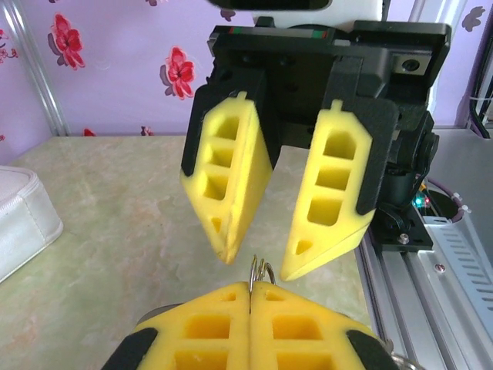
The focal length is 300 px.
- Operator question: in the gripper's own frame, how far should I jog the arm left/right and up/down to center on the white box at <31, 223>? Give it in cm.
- It's 28.6cm to the left and 16.2cm down in the gripper's frame.
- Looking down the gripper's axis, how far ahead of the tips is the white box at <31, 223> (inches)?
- 9.5in or so.
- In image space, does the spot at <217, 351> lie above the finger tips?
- No.
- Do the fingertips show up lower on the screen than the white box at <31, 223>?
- Yes.
